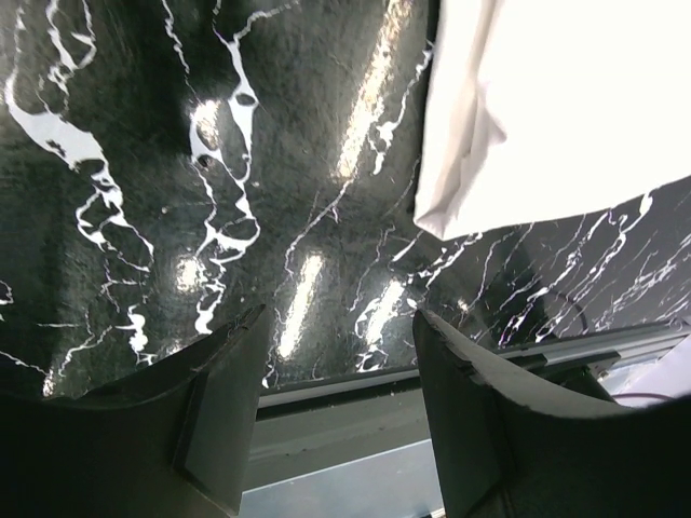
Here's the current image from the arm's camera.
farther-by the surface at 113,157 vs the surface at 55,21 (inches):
1.2
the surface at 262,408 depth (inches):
12.9
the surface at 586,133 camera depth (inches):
7.8
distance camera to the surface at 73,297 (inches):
7.3
